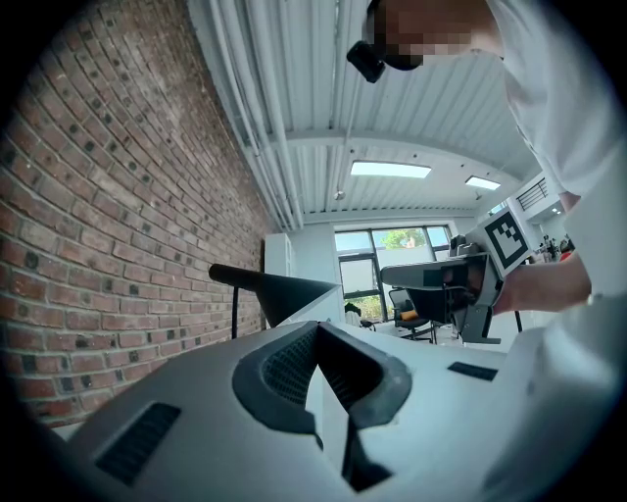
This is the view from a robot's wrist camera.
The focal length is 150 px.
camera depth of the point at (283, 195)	2.0 metres.
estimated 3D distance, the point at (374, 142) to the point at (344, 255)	2.4 metres.
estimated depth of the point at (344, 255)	3.4 metres.
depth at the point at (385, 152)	1.9 metres.
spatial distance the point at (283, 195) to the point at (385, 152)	1.7 metres.
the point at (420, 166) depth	1.6 metres.
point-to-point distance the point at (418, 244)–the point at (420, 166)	2.5 metres.
